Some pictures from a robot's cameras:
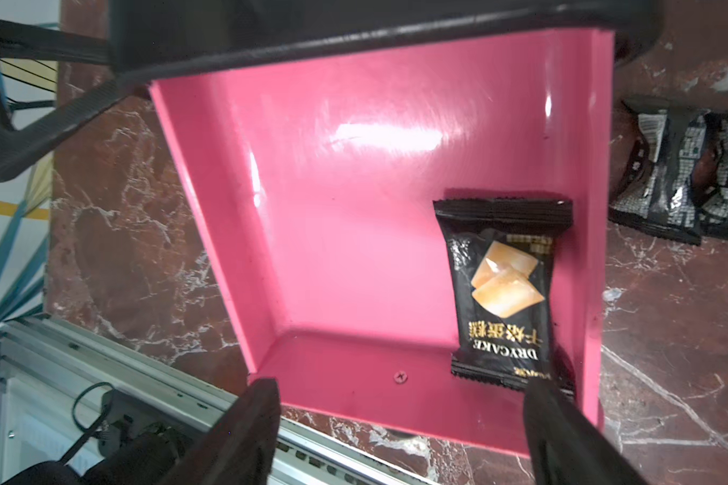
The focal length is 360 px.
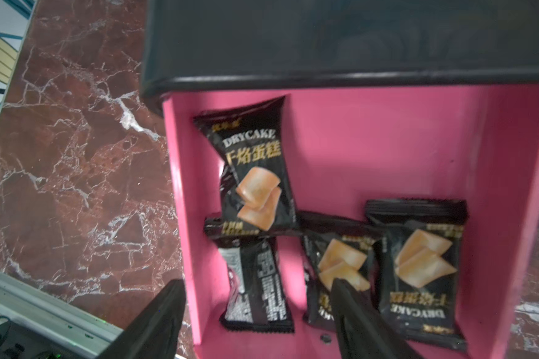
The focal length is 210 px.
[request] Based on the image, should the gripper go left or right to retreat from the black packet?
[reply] left
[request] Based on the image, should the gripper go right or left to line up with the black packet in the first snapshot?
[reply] right
